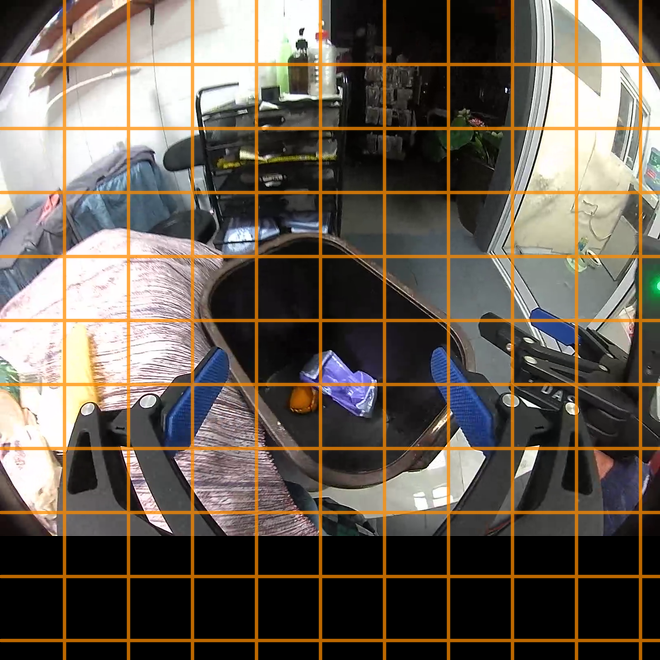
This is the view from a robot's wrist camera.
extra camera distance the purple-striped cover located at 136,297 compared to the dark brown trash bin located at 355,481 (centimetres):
5.3
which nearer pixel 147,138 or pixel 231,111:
pixel 231,111
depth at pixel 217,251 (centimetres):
43.2
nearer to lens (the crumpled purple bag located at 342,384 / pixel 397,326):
pixel 397,326
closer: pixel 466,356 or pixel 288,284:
pixel 466,356
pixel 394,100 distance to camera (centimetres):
209.6
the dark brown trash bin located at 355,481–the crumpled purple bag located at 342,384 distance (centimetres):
30.3
